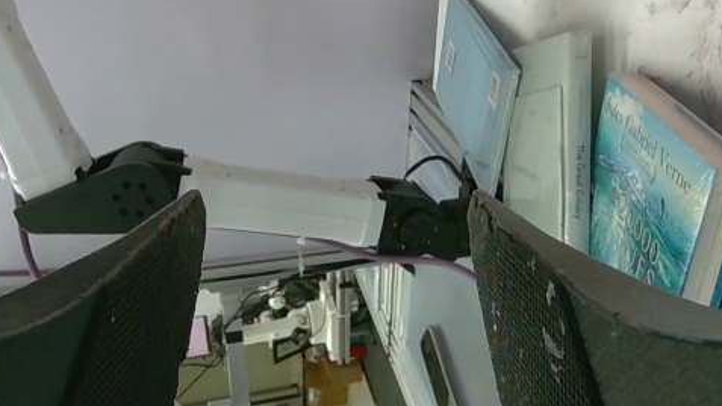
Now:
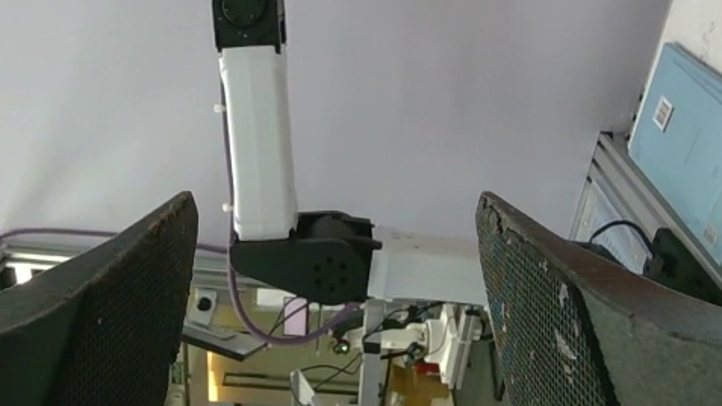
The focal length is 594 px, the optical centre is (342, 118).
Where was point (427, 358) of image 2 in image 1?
[312, 340]
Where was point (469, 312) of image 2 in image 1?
[343, 285]
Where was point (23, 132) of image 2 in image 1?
out of view
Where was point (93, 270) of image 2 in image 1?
on the gripper
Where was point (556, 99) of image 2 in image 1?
[363, 55]
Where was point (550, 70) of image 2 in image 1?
[352, 28]
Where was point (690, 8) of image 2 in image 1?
out of view
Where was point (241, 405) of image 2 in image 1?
out of view
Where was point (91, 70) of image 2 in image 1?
out of view
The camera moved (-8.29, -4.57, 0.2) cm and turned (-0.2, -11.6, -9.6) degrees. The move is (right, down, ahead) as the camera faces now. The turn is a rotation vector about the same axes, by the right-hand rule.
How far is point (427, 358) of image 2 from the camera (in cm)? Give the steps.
Match in image 1: (312, 340)
Lens distortion: small
Corrected for the turn = (312, 340) rotated by (0.2, 11.6, 9.6) degrees = (396, 340)
Disparity in x = 396 - 427 = -31 px
Pixels from centre = 396 - 342 = 54 px
Depth = (focal length · move right - pixels from centre · move ahead) / disparity = (594 · (-8.29) - 54 · 0.2) / (-31) = (-4924.26 - 10.8) / (-31) = -4935.06 / (-31) = 159.2 cm
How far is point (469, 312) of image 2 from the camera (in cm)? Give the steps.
Match in image 1: (343, 285)
Lens distortion: small
Corrected for the turn = (343, 285) rotated by (0.2, 11.6, 9.6) degrees = (436, 293)
Disparity in x = 436 - 469 = -33 px
Pixels from centre = 436 - 342 = 94 px
Depth = (focal length · move right - pixels from centre · move ahead) / disparity = (594 · (-8.29) - 94 · 0.2) / (-33) = (-4924.26 - 18.8) / (-33) = -4943.06 / (-33) = 149.8 cm
